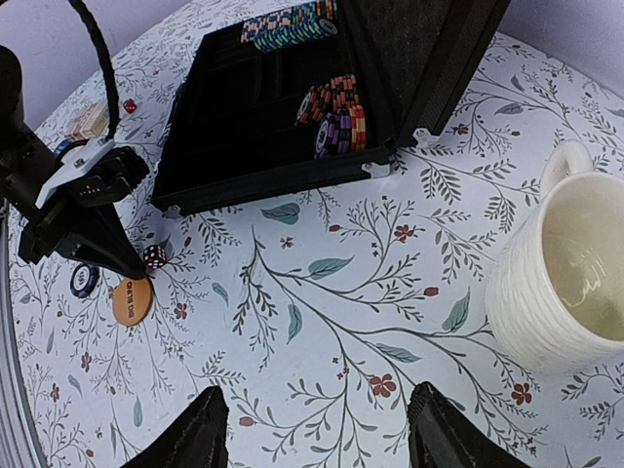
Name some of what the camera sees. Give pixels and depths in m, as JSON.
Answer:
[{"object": "cream mug", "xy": [565, 273], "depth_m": 0.179}]

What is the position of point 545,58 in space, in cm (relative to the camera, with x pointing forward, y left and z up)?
(28.0, -26.5, 19.9)

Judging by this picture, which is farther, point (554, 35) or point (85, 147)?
point (554, 35)

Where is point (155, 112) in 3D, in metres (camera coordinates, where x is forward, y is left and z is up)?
(0.397, 0.215, 0.162)

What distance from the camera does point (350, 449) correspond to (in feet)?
0.57

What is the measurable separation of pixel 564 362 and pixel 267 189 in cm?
23.4

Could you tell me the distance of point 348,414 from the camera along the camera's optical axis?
0.18 meters

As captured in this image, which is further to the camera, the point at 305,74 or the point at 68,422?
the point at 305,74

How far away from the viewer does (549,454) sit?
137 millimetres

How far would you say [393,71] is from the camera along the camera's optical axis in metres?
0.22

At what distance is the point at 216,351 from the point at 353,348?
9.9 centimetres

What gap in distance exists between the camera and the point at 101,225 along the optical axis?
0.23 metres

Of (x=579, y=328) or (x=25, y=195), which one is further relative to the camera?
(x=25, y=195)

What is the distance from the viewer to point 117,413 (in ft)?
0.71

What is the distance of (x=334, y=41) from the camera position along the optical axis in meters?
0.35

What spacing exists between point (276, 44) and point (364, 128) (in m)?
0.20

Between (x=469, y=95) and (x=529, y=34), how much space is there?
15.8 centimetres

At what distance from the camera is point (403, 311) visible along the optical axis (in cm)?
20.7
